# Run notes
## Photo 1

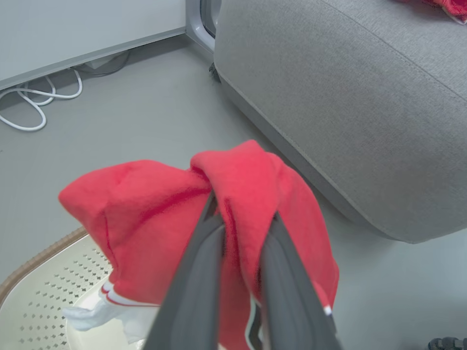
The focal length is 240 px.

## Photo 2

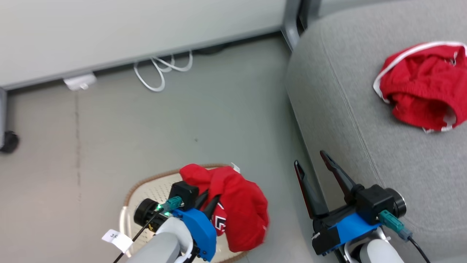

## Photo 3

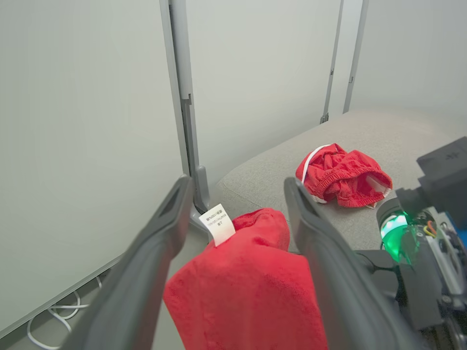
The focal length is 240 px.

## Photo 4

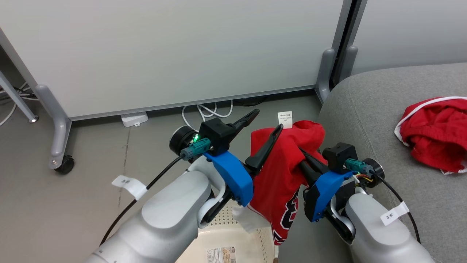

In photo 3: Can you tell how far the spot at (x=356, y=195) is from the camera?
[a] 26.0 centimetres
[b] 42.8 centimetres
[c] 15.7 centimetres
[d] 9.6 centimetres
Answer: [b]
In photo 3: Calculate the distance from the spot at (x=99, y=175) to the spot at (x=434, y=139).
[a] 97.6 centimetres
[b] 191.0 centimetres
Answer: [a]
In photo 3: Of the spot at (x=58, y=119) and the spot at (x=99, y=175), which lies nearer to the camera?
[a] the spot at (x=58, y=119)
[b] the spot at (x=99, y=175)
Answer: [a]
